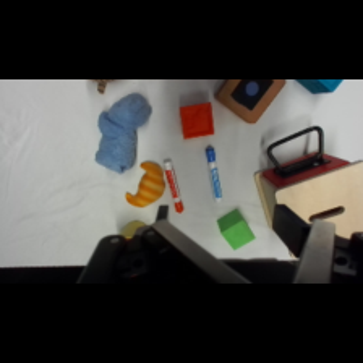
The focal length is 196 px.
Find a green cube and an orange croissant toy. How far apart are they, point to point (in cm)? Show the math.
Green cube: pixel (235, 227), depth ≈ 42.9 cm
Orange croissant toy: pixel (148, 184), depth ≈ 41.7 cm
Gap across the image ≈ 21.2 cm
Depth gap = 42.9 − 41.7 = 1.2 cm
Straight-line distance = √(gap across the image² + depth gap²) = √(21.2² + 1.2²) = 21.2 cm
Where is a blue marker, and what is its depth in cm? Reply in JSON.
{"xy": [213, 172], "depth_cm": 41.9}
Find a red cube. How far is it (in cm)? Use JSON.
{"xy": [197, 120], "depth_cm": 34.9}
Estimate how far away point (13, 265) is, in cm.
50.8
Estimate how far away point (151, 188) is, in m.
0.418
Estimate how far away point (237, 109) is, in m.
0.354
